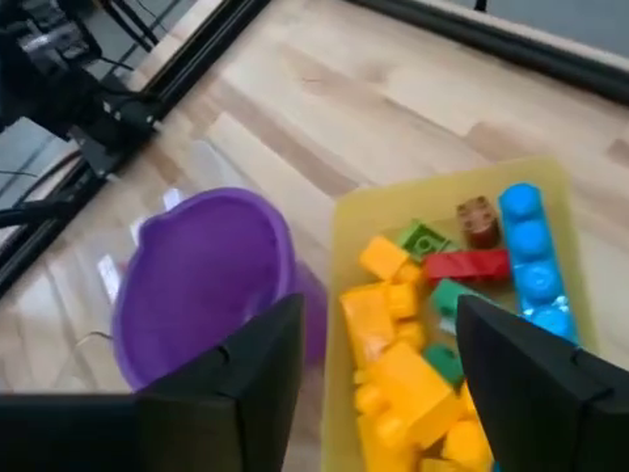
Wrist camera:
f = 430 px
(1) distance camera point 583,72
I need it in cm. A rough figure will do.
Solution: 37 cm
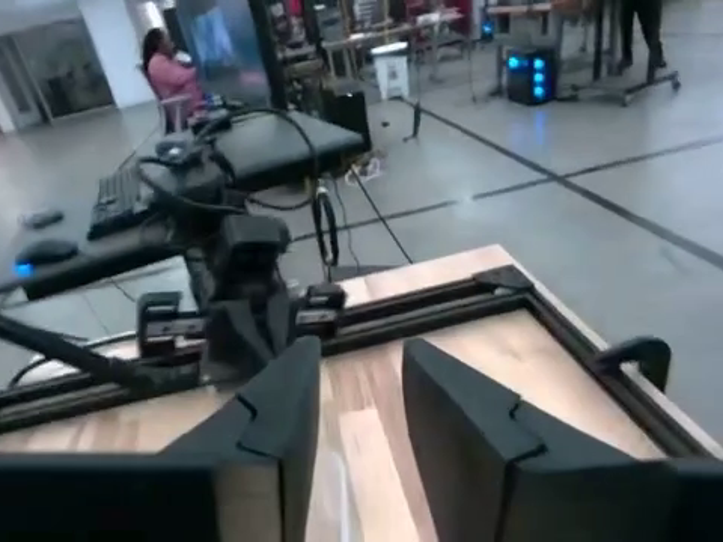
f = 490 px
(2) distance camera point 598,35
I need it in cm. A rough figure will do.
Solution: 431 cm
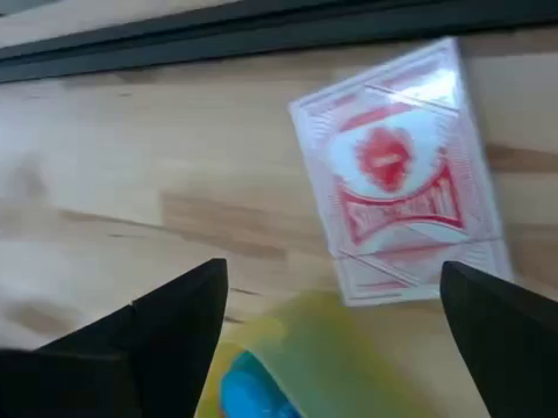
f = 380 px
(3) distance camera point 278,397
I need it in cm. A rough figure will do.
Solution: 15 cm
